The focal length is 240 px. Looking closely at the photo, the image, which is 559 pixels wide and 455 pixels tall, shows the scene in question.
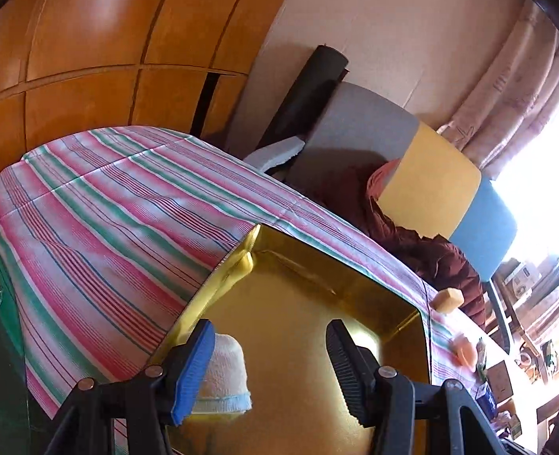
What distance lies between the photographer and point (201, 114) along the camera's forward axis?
1.01 m

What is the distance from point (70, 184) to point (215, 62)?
869mm

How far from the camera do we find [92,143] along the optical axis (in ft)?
1.34

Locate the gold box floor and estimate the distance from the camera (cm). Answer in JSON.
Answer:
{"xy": [315, 299], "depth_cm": 31.9}

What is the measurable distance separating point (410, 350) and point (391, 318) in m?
0.07

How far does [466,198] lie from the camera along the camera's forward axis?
84.6 cm

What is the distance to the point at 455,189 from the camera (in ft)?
2.80

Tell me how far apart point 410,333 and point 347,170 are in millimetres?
736

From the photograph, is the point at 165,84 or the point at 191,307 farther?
the point at 165,84

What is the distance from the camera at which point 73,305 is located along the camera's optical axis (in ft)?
0.57

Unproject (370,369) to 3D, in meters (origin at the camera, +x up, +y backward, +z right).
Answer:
(-0.052, -0.075, 0.035)

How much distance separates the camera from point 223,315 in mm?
248

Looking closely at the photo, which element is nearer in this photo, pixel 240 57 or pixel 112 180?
pixel 112 180

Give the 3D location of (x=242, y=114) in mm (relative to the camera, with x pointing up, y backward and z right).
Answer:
(668, -1307, -207)

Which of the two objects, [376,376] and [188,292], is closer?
[376,376]

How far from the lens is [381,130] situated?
90.0cm

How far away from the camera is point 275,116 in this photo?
3.580 feet

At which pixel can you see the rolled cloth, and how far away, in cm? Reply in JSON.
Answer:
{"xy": [225, 374], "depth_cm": 16.0}

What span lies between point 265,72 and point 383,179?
0.87m

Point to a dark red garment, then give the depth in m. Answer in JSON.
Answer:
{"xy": [434, 251], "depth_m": 0.657}
